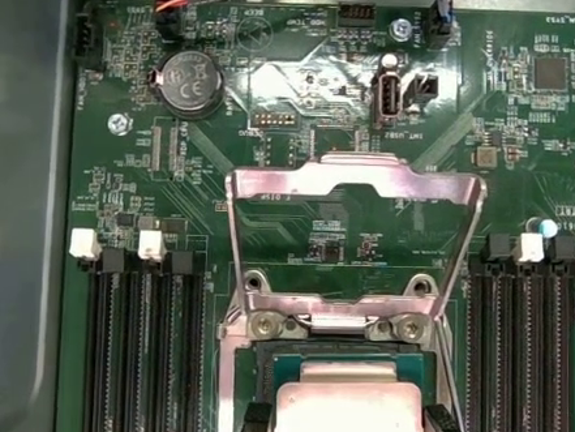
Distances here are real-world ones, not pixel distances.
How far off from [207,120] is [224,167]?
0.056 feet

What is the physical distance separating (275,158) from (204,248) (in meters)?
0.038

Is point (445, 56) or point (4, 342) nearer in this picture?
point (4, 342)

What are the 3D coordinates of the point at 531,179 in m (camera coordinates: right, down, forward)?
(0.083, -0.012, 0.172)

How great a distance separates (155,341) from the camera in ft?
0.555

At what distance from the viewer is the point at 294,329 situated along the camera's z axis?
0.543ft

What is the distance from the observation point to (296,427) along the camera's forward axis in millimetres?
125

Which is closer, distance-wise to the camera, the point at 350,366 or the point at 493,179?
the point at 350,366

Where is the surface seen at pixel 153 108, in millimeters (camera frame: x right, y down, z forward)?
(-45, -36, 176)

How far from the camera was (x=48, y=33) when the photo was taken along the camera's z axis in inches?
6.45

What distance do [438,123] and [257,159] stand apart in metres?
0.063

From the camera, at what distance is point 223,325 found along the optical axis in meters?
0.169

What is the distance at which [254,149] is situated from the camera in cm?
17.5

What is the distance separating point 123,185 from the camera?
175 mm

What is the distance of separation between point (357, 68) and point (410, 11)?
0.028m

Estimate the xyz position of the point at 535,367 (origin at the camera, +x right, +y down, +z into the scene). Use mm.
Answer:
(80, 49, 164)

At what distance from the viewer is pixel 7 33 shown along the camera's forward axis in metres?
0.141

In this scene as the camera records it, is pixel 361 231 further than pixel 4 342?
Yes

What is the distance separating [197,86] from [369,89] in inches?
2.27

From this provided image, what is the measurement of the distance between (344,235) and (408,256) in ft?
0.074

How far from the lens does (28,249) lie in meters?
0.157
